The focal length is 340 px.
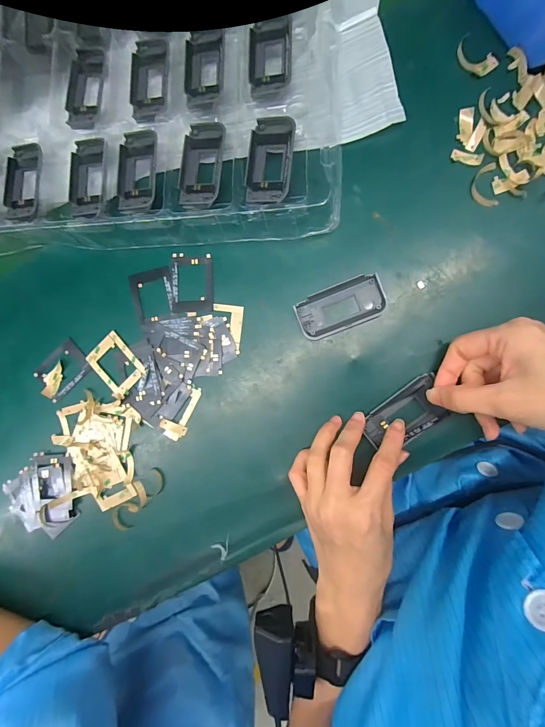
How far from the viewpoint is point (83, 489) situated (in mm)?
326

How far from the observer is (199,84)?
31.1 centimetres

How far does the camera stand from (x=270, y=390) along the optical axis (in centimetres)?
31.0

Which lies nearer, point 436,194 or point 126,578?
point 436,194

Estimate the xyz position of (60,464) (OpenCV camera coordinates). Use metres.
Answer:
(-0.204, 0.097, 0.329)

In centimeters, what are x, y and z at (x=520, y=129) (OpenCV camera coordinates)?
(20.5, -19.3, 28.1)

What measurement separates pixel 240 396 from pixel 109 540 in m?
0.192

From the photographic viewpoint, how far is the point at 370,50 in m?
0.293

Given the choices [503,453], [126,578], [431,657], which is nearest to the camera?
[431,657]

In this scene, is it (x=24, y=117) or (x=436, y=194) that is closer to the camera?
(x=436, y=194)

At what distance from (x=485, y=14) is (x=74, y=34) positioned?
0.373 metres

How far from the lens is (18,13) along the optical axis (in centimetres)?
33.9

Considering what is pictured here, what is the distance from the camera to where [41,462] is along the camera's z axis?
0.333 m

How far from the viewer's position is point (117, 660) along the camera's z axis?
47.5 centimetres

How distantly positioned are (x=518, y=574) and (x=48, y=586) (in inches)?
16.00

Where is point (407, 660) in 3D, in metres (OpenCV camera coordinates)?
(0.083, 0.182, 0.209)

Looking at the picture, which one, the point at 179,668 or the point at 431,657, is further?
the point at 179,668

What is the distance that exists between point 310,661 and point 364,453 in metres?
0.158

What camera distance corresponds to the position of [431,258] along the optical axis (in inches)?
11.52

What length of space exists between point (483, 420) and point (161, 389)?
0.274 meters

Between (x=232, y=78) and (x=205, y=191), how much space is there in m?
0.105

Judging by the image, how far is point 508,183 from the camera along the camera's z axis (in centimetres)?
28.3

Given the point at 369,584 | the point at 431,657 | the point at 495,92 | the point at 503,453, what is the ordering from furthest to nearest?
the point at 503,453, the point at 495,92, the point at 369,584, the point at 431,657
